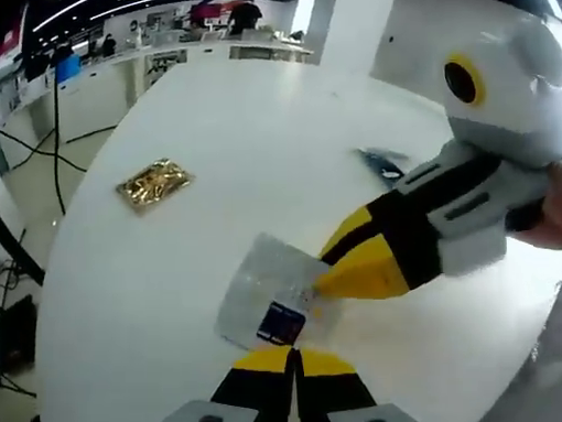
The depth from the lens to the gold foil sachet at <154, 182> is 19.6 centimeters.
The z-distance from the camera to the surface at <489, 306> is 14.1 centimeters.
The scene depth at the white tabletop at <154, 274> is 13.5 centimeters.
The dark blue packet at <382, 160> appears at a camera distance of 27.6 centimeters.
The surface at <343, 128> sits 34.4 centimeters from the camera.
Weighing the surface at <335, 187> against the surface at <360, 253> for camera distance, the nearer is the surface at <360, 253>.
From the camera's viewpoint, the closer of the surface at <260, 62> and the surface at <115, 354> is the surface at <115, 354>.
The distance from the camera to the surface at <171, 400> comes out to 8.2 centimeters.
